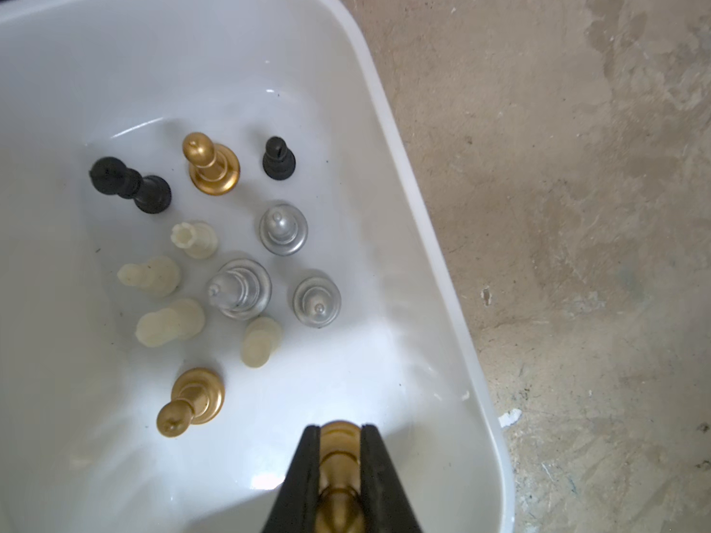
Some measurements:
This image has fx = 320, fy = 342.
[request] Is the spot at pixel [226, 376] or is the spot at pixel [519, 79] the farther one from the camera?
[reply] The spot at pixel [519, 79]
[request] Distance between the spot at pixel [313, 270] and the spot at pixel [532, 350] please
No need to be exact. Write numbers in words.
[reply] Fourteen centimetres
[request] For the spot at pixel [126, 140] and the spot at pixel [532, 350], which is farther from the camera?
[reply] The spot at pixel [532, 350]
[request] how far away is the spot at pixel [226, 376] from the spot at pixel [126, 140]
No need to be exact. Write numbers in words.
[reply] Thirteen centimetres
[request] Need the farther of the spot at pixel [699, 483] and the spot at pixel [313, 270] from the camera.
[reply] The spot at pixel [699, 483]
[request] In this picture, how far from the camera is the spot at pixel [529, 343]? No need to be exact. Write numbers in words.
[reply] Twenty centimetres
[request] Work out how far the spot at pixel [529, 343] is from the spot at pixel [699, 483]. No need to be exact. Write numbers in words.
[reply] Fourteen centimetres
